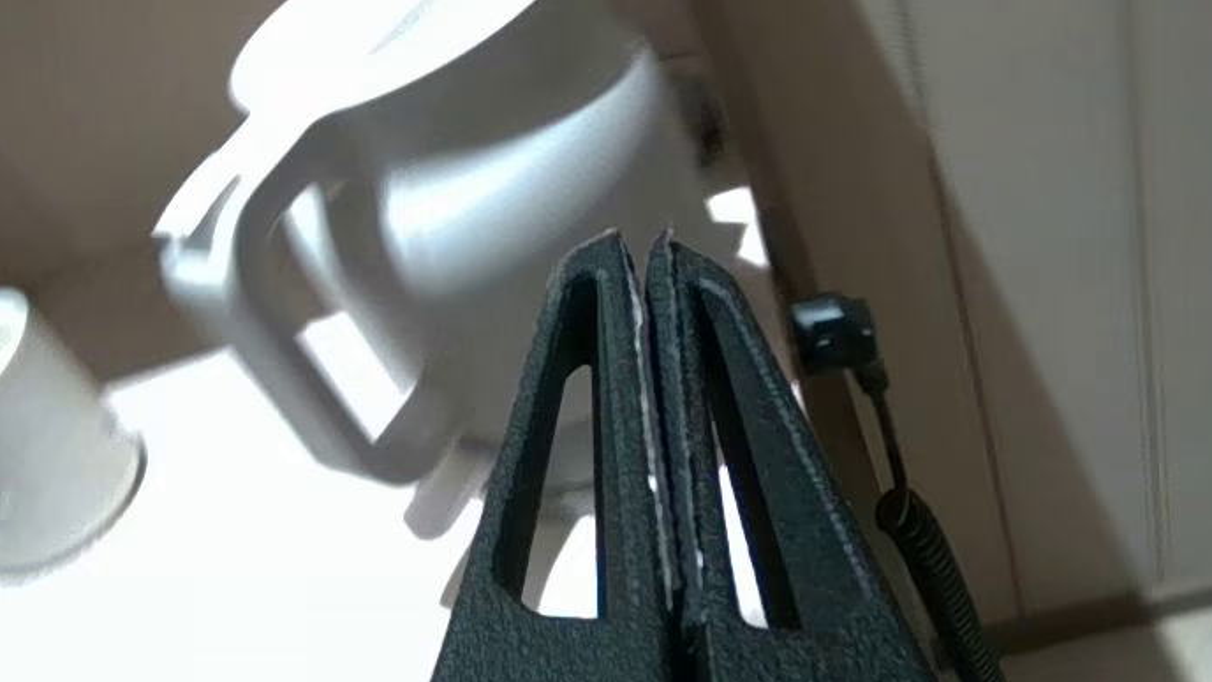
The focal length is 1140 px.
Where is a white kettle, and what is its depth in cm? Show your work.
Location: (457, 138)
Edges: (239, 354), (620, 21)
Span in the image = sqrt((620 - 239)^2 + (354 - 21)^2) = 506 px
Actual span ≈ 16.3 cm
Distance from the camera = focal length * actual span / span in the image = 1140 * 16.3 / 506 = 36.7 cm
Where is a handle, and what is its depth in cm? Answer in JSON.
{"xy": [277, 155], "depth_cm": 33.3}
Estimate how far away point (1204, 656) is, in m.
1.07
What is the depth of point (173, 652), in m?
0.48
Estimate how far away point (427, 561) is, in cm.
45.8
